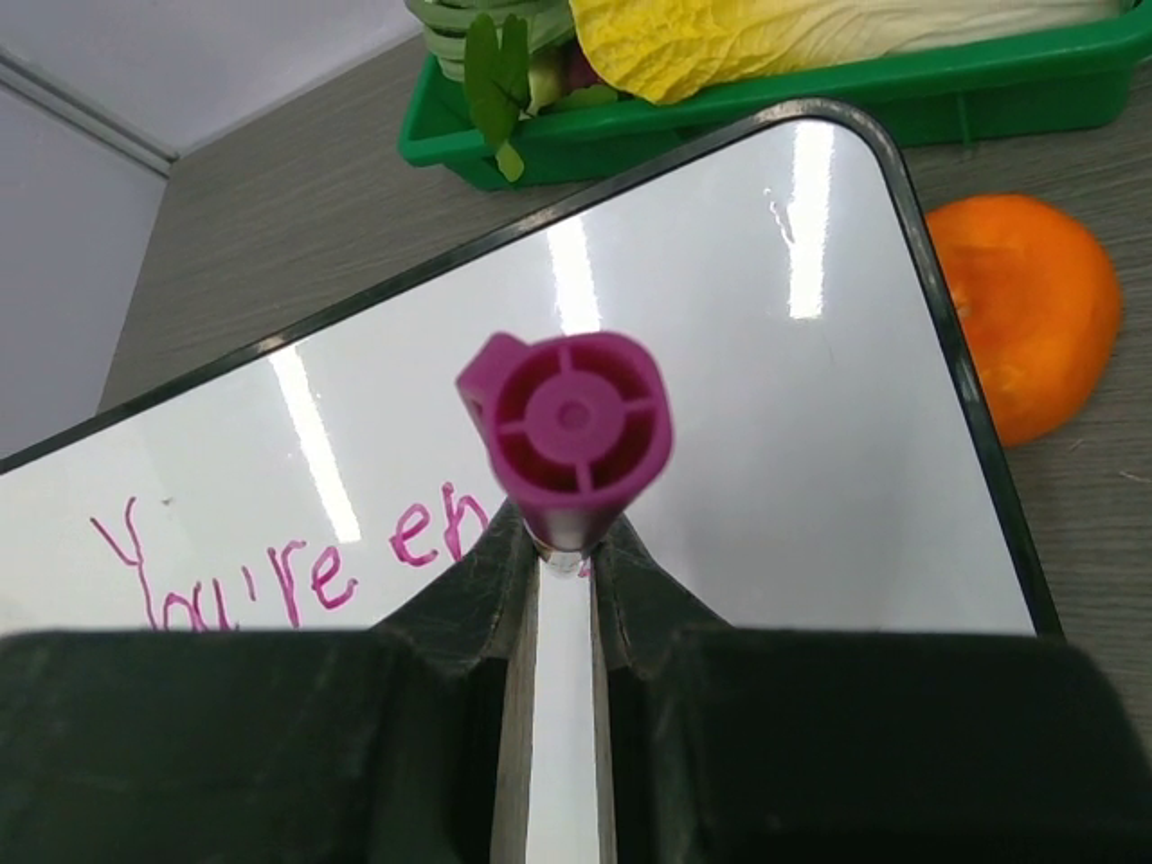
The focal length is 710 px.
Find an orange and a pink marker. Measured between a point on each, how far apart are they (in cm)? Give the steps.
Orange: at (1034, 287), depth ≈ 21.7 cm
Pink marker: at (569, 409), depth ≈ 6.1 cm
Difference in the image plane ≈ 14.9 cm
Depth difference = 21.7 - 6.1 = 15.6 cm
Straight-line distance = √(difference in the image plane² + depth difference²) = √(14.9² + 15.6²) = 21.6 cm
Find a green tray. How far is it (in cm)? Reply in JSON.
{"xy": [1057, 80], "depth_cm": 24.5}
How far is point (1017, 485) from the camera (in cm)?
24.9
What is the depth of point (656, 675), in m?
0.042
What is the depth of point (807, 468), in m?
0.186
